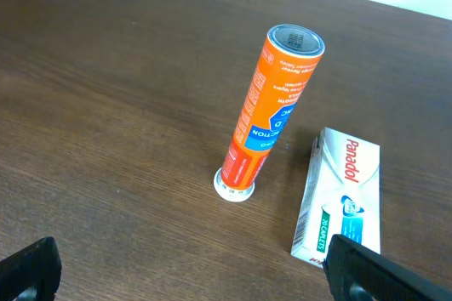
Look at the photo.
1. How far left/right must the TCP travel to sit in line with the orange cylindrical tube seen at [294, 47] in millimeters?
47 to the right
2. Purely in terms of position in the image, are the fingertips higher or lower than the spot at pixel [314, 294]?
higher
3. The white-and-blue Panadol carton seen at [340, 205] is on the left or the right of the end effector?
right
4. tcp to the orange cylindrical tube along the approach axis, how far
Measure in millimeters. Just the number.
69
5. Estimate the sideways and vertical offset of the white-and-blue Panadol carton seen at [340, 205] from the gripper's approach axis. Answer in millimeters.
109 to the right; 54 down
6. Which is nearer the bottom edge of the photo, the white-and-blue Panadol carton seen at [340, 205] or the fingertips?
the fingertips
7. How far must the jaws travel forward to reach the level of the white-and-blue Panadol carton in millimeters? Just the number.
98
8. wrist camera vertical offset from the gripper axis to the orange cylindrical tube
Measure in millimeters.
60 up
